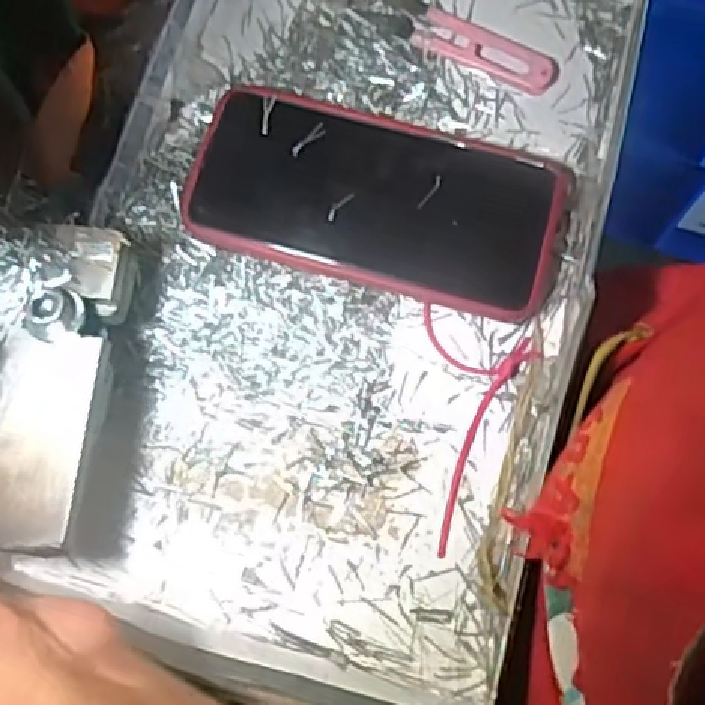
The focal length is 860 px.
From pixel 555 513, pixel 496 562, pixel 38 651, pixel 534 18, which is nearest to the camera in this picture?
pixel 38 651

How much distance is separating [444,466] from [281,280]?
108 mm

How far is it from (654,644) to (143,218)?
0.865ft

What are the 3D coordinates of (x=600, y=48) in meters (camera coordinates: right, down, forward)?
(0.121, -0.148, 0.417)

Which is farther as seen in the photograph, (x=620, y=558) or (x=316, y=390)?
(x=316, y=390)

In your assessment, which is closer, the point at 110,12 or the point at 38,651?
the point at 38,651

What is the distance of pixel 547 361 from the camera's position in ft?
1.221

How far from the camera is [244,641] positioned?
346 millimetres

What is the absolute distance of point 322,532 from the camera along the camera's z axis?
1.174 ft

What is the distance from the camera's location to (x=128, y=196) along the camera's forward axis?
38.5 centimetres

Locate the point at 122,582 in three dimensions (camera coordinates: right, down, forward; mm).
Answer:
(-93, 93, 353)

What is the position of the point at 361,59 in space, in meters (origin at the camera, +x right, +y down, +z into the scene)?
(0.004, -0.142, 0.415)

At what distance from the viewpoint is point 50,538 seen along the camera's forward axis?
293mm

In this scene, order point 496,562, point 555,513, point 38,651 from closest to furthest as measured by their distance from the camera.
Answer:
point 38,651
point 555,513
point 496,562

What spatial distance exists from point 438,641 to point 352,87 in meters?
0.253

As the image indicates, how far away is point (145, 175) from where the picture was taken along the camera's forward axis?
39.2 cm

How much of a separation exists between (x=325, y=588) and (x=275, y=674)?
3.9 centimetres

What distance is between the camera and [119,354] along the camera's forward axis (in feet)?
1.230

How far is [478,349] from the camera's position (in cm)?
37.9

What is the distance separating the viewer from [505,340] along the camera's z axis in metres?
0.379

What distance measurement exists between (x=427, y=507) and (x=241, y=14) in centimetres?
25.7

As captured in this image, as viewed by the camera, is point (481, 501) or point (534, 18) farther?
point (534, 18)

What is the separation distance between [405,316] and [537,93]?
12.9cm
